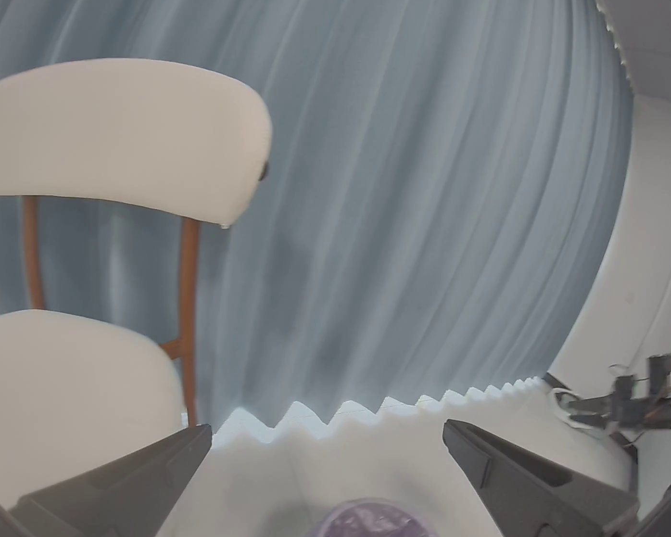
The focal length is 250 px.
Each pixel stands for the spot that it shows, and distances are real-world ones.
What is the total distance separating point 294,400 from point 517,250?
94.6 cm

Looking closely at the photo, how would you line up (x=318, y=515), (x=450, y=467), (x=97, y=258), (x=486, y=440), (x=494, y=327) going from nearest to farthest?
1. (x=486, y=440)
2. (x=97, y=258)
3. (x=318, y=515)
4. (x=450, y=467)
5. (x=494, y=327)

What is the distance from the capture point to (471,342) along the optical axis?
906 millimetres

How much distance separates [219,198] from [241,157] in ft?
0.152

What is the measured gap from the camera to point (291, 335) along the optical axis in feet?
1.782

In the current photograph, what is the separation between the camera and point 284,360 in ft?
1.831

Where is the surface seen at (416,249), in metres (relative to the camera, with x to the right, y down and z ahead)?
(0.211, -0.052, 0.637)

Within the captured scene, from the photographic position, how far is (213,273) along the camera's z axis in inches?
16.18

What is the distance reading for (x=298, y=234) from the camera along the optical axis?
0.487m

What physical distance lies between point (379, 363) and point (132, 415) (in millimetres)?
709

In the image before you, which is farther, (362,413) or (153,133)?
(362,413)

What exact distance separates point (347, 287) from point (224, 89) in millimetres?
486

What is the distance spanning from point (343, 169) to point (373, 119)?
15.3 centimetres

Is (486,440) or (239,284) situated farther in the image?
(239,284)

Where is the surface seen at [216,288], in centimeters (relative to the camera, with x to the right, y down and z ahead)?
(-21.8, 3.4, 42.7)

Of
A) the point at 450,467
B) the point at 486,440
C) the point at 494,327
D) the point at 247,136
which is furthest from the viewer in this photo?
the point at 494,327

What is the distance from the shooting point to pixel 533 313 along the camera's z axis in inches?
40.54

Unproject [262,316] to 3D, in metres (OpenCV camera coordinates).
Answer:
(-0.162, 0.105, 0.534)

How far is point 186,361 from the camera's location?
361 mm

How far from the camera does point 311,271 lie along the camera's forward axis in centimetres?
50.2

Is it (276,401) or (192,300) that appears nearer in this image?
(192,300)

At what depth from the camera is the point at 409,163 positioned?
538 mm

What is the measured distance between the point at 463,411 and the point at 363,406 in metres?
0.597
